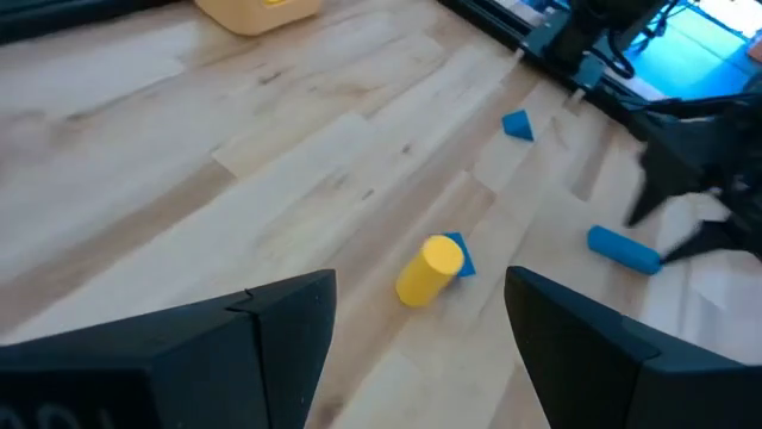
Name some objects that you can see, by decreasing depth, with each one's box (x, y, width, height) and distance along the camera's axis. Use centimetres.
- blue triangular block: [502, 110, 31, 32]; 46.9 cm
- blue triangular block: [443, 231, 32, 47]; 31.6 cm
- yellow cylinder: [395, 235, 69, 71]; 26.1 cm

